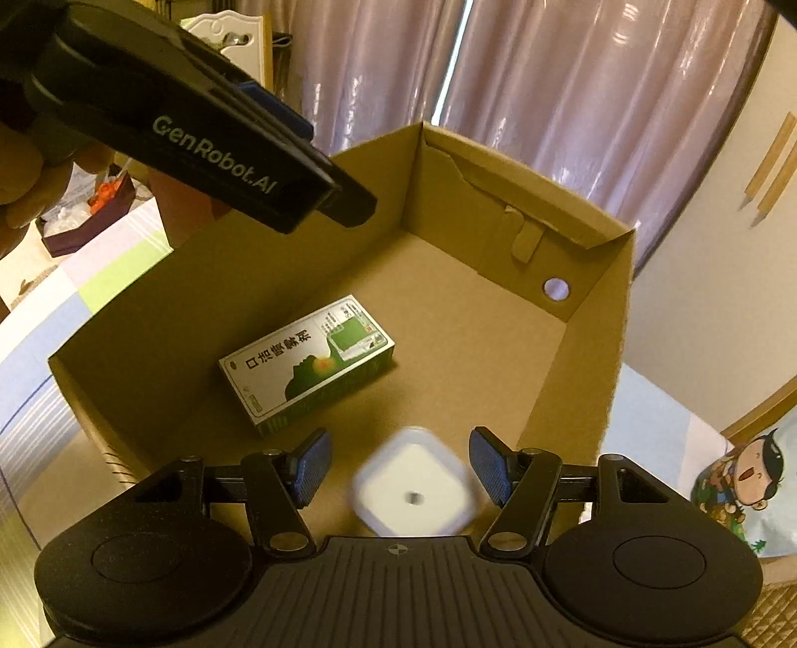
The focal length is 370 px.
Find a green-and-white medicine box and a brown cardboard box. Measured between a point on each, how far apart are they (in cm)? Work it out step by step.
Green-and-white medicine box: pixel (317, 358), depth ≈ 24.3 cm
Brown cardboard box: pixel (461, 246), depth ≈ 35.8 cm
Gap across the image ≈ 15.8 cm
Depth gap = 35.8 − 24.3 = 11.5 cm
Distance = √(gap across the image² + depth gap²) = √(15.8² + 11.5²) = 19.5 cm
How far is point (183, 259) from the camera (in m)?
0.159
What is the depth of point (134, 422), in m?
0.175
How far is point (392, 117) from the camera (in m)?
1.117
